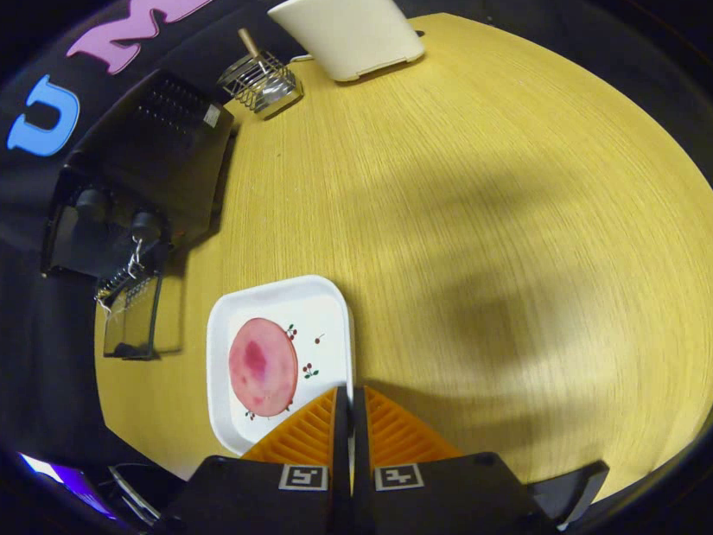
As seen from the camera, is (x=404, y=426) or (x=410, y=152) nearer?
(x=404, y=426)

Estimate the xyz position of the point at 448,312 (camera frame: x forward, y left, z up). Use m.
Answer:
(0.157, -0.054, -0.030)

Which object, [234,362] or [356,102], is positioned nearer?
[234,362]

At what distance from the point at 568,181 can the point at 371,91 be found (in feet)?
0.749

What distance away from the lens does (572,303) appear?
4.94 inches

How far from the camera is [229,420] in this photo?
0.184m

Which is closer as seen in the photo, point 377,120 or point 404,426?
point 404,426

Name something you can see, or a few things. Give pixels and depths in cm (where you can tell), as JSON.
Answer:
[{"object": "plate", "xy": [278, 300], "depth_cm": 20.2}, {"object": "table", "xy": [486, 213], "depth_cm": 16.5}, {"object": "toaster oven", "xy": [157, 153], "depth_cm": 21.1}, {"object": "wire basket", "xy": [259, 82]}, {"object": "container", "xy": [352, 28]}]

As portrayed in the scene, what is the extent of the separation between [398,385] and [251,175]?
28.6 cm

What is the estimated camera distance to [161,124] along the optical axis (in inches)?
8.46

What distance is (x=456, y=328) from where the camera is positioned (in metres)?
0.152

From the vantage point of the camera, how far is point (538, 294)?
0.136 metres

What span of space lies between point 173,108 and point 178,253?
0.723ft

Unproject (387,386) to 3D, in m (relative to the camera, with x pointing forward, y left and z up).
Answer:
(0.158, -0.019, -0.083)

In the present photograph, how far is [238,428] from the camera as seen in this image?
0.181 m

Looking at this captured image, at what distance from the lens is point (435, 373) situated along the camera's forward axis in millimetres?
149

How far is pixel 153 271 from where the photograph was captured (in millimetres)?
265

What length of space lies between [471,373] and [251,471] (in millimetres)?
126
